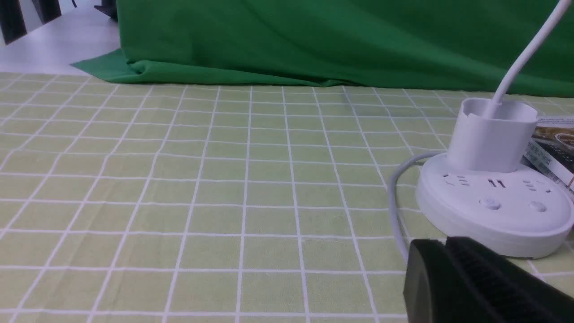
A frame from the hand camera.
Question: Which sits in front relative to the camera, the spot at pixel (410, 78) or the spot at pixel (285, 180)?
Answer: spot at pixel (285, 180)

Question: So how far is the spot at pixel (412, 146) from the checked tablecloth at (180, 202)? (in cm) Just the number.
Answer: 28.1

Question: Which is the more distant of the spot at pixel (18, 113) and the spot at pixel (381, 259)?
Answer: spot at pixel (18, 113)

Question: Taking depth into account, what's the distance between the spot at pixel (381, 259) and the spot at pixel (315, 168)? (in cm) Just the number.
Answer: 13.8

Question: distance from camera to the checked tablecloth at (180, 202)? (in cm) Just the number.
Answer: 37.6

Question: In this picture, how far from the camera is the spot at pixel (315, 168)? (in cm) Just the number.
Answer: 43.6

